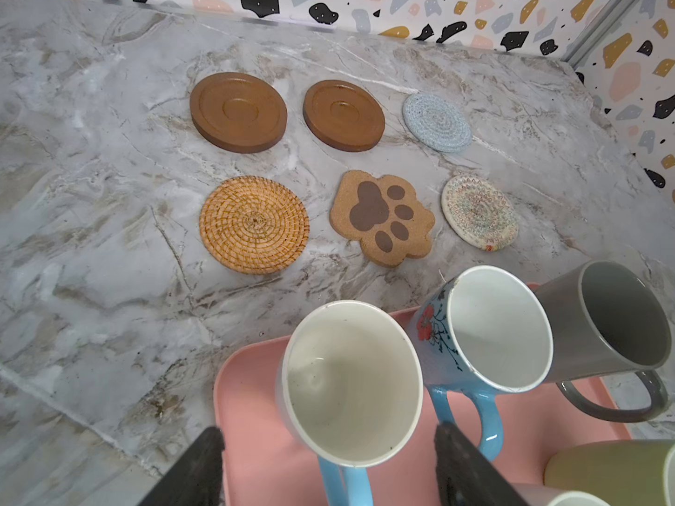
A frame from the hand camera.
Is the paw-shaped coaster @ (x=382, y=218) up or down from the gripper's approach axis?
down

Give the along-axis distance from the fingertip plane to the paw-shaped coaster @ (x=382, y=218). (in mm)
273 mm

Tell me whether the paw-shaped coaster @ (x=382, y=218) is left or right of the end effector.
right

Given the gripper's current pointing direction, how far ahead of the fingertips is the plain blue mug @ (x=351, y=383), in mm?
122 mm

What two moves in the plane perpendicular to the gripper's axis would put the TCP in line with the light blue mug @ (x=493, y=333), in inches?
5.2 in right and 2.9 in down

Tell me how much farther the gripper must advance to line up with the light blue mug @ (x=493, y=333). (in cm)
13.8 cm

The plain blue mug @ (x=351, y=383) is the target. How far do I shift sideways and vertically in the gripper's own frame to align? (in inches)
0.7 in right and 4.2 in down

